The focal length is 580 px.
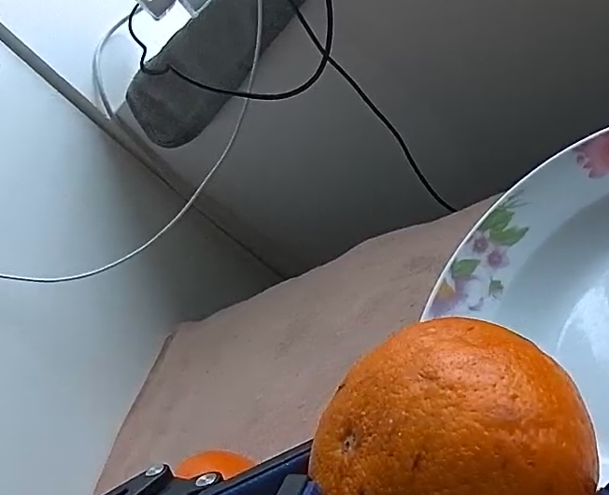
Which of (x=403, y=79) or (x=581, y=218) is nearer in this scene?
(x=581, y=218)

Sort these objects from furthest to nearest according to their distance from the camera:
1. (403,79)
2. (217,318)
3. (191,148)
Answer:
(191,148) → (217,318) → (403,79)

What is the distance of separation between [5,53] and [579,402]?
2.100 ft

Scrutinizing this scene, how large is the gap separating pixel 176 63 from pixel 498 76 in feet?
0.94

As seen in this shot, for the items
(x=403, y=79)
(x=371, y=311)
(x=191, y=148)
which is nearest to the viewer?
(x=371, y=311)

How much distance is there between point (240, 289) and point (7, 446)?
320 mm

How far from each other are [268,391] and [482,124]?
258 mm

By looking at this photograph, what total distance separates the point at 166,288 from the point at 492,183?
34.7 centimetres

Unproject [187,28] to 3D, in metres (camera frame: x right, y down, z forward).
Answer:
(-0.111, -0.194, 0.481)

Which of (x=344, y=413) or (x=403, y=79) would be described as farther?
(x=403, y=79)

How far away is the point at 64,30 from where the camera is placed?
59.2 centimetres

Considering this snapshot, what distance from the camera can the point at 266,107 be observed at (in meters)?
0.51

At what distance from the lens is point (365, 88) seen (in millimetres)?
451

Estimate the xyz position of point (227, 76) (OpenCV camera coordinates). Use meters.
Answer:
(-0.073, -0.152, 0.496)

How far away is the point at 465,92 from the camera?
41.8 centimetres

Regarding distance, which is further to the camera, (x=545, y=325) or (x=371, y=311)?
(x=371, y=311)

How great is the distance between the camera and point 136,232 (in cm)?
60.1

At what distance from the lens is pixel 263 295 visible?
0.46 metres

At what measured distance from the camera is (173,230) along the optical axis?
63.2 centimetres

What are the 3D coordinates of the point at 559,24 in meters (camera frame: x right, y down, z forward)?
(0.163, -0.161, 0.350)

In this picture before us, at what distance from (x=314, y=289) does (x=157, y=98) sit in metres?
0.28

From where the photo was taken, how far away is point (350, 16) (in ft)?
1.35

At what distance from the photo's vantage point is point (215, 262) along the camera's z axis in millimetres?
654
